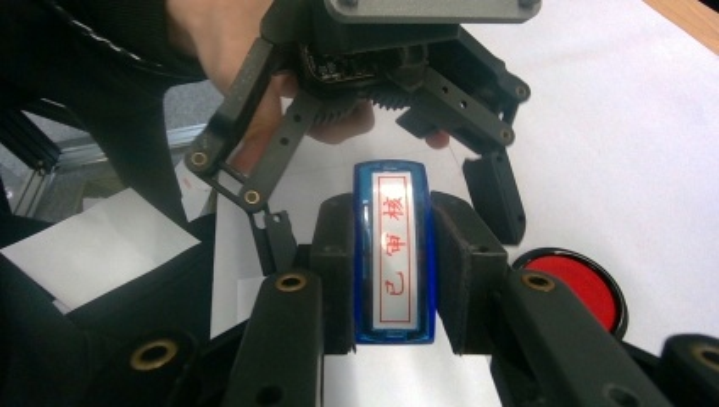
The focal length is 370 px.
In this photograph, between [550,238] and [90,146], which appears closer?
[550,238]

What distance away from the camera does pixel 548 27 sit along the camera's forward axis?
413 millimetres

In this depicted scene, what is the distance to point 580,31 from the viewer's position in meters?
0.406

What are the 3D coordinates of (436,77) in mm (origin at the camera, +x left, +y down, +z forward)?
(-32, -52, 151)

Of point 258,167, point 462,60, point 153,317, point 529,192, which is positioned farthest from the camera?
point 529,192

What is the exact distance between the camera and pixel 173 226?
12.99 inches

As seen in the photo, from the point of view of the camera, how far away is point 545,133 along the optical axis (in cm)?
32.1

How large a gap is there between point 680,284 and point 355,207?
254 mm

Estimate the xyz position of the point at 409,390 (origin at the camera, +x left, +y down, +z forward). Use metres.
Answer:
(-0.029, 0.107, 0.209)

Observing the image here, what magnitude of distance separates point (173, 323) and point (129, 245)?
0.090 m

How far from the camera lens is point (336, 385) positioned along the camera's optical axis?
0.213m

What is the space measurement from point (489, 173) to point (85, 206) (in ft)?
4.633

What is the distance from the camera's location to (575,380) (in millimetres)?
48

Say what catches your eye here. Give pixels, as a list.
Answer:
- blue see-through stamp (394, 255)

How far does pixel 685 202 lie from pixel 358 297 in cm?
30.4

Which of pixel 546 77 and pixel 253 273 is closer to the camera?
pixel 253 273

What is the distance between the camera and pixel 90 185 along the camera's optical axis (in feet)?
4.307

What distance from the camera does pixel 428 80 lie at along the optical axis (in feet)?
0.489
